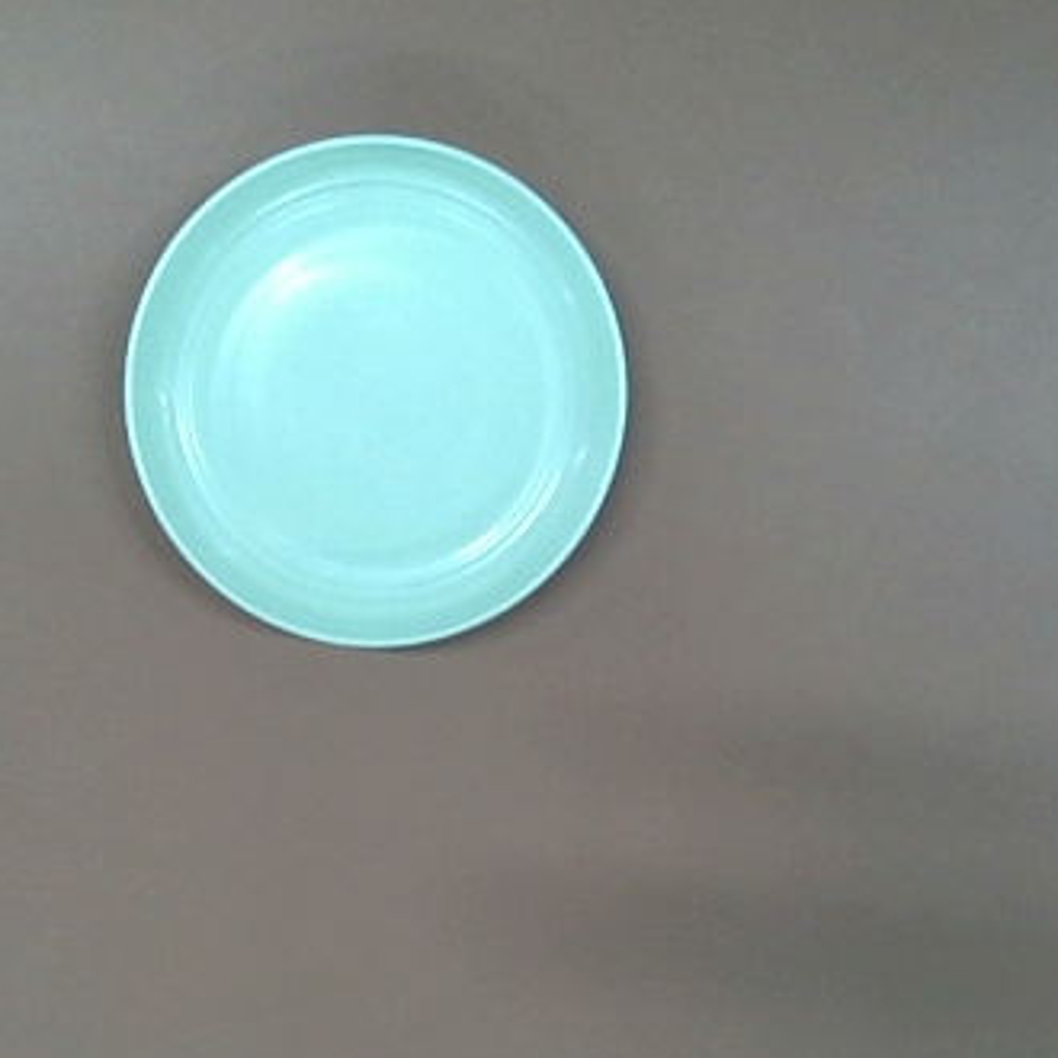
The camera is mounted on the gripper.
Does the green plate fit in 38 cm of space side to side?
yes
How far from the camera would you say the green plate is?
around 50.9 cm
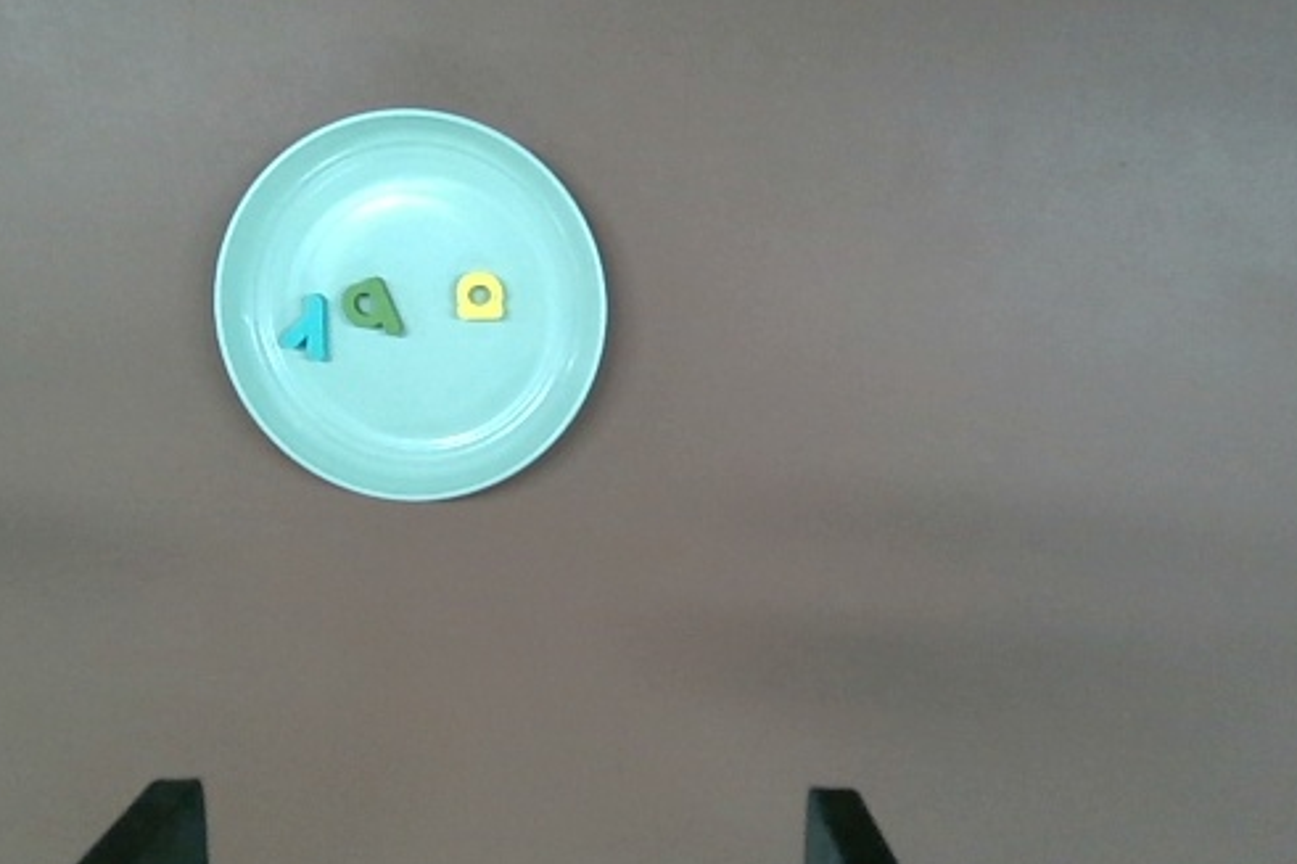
How far from the camera would you say the green plate is?
around 54.9 cm
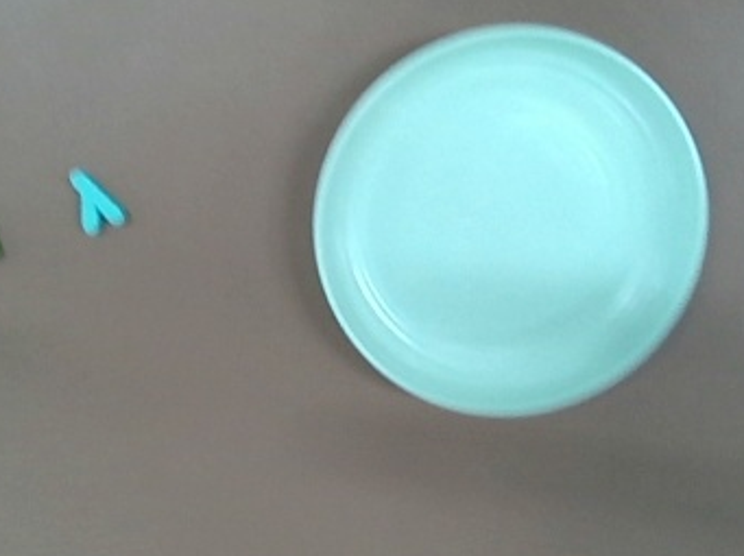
How far from the camera would you say the green plate is?
around 44.7 cm
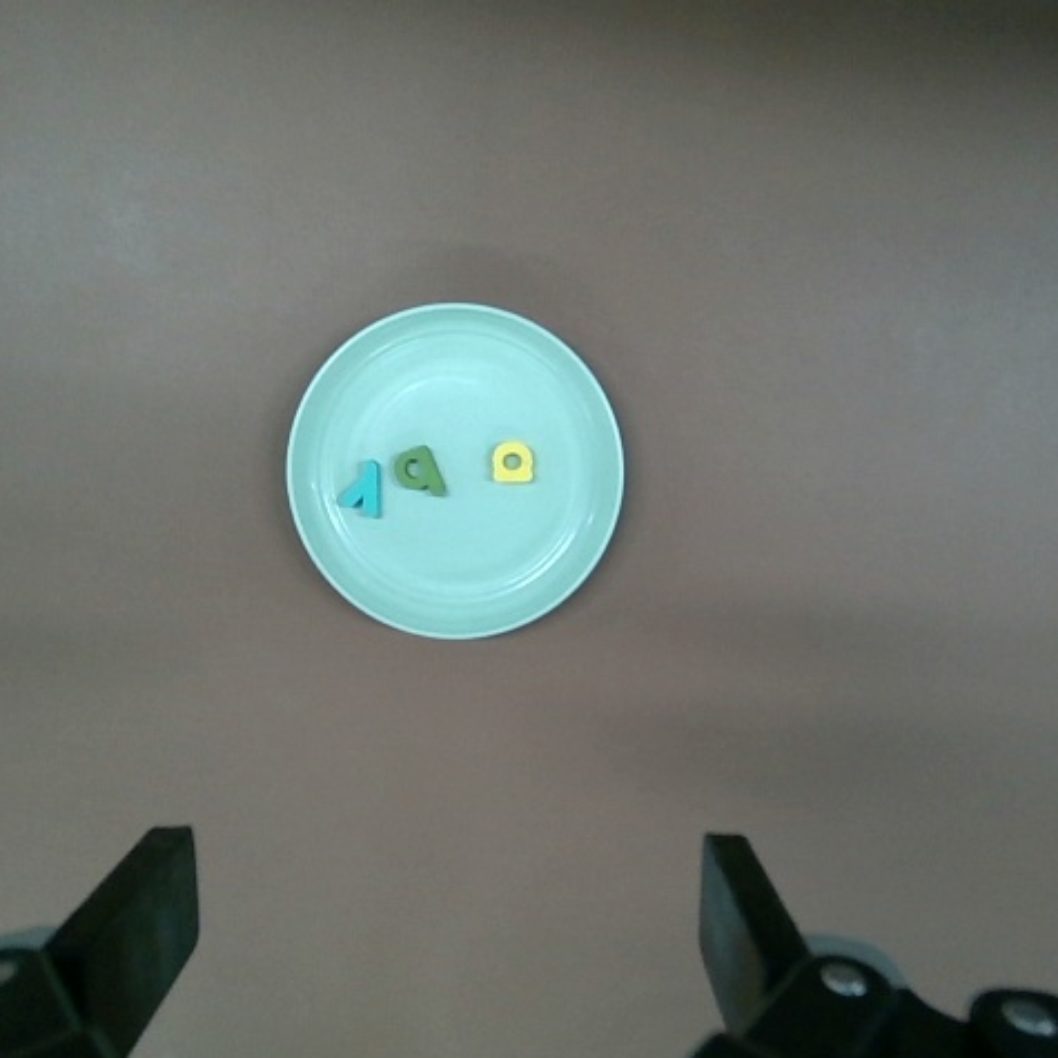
How far from the camera would you say the green plate is?
around 52.9 cm
